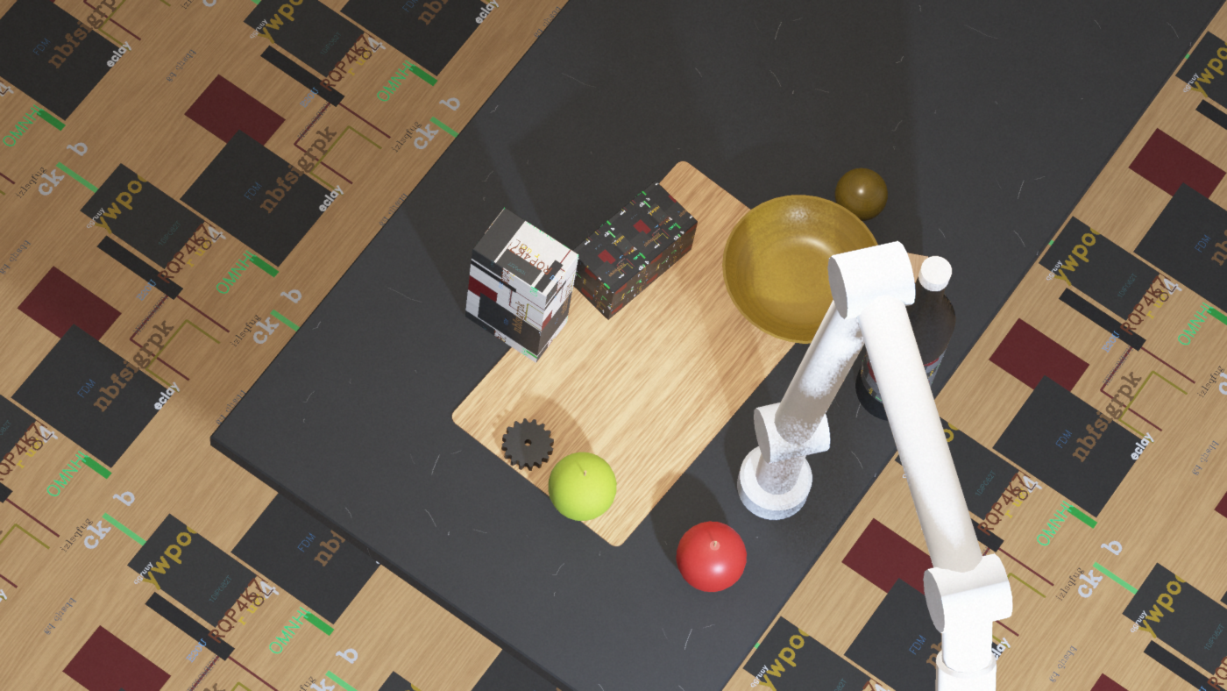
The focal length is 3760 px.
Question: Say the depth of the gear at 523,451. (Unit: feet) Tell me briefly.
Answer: 12.8 feet, roughly.

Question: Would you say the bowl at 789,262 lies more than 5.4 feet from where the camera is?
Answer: yes

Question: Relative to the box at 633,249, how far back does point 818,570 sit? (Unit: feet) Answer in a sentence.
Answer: Point 818,570 is farther by 2.0 feet.

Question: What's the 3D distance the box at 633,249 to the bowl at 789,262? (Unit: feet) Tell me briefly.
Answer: About 0.6 feet apart.

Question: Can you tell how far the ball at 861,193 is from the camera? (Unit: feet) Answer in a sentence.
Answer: It's roughly 13.1 feet from the lens.

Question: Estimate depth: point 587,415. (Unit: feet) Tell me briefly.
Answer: Close to 12.9 feet.

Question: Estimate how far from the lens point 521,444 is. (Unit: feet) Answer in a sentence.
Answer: The depth is 12.8 feet.

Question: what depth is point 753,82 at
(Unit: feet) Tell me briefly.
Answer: Around 13.4 feet.

